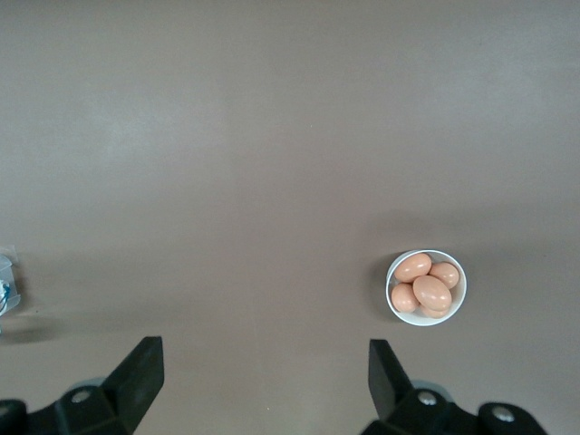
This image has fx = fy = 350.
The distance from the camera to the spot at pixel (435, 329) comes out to 0.57 meters.
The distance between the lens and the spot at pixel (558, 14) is 0.48 meters.
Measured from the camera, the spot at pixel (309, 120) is 0.52 meters away.
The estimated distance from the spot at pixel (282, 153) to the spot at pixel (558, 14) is 0.43 meters.
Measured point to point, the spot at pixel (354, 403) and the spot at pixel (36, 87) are 0.72 meters apart.
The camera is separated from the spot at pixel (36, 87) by 0.52 meters.
